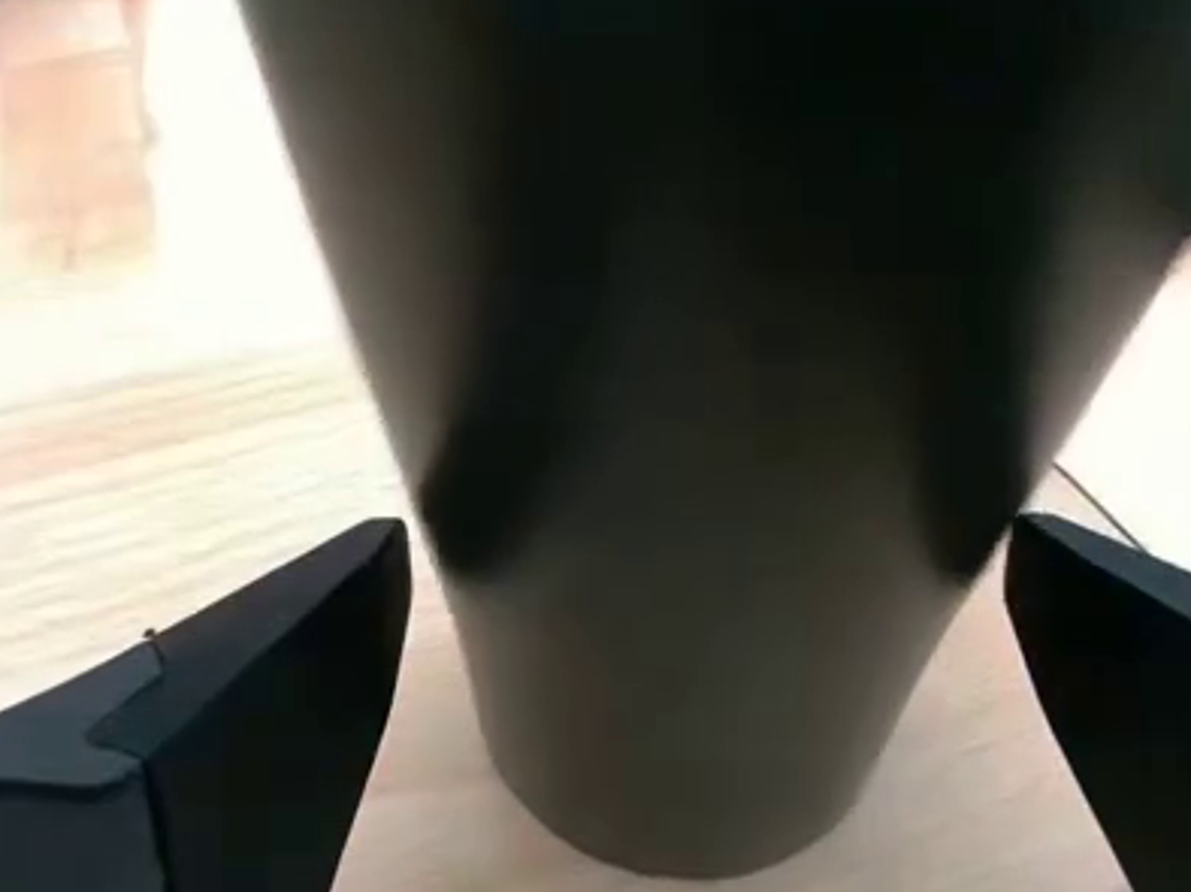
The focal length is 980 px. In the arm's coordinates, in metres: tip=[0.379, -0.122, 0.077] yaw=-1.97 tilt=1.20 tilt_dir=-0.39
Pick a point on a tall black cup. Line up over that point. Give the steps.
Tall black cup: at (766, 113)
Going straight down, the gripper lands at: (690, 741)
Error right in the image ~ -0.003 m
Error up in the image ~ -0.027 m (measured in the arm's xy plane; from this camera angle, the point appears above the landing spot)
Image right, in the arm's axes = (cos(yaw), sin(yaw)) = (cos(-1.97), sin(-1.97)) = (-0.389, -0.921)
Image up, in the arm's axes = (-sin(yaw), cos(yaw)) = (0.921, -0.389)
Move = error right * image right + error up * image up = -0.003 * (-0.389, -0.921) + (-0.027) * (0.921, -0.389) = (-0.024, 0.013) m
New position = tip + move = (0.379, -0.122) + (-0.024, 0.013) = (0.355, -0.109) m
Distance to move = sqrt((-0.024)**2 + 0.013**2) = 0.027 m
Lined up to begin with (within 0.02 m)? 0.027 >= 0.02, so no
